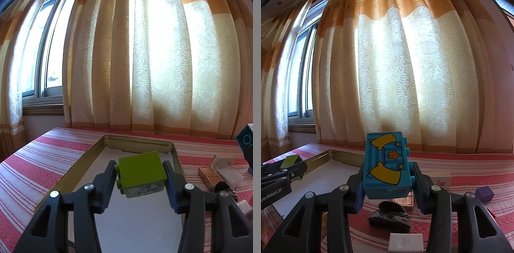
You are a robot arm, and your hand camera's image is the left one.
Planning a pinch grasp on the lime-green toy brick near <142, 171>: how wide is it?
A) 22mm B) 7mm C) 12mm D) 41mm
D

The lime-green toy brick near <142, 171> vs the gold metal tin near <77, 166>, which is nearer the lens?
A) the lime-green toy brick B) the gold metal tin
A

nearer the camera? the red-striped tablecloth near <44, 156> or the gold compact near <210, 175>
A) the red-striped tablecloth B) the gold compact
B

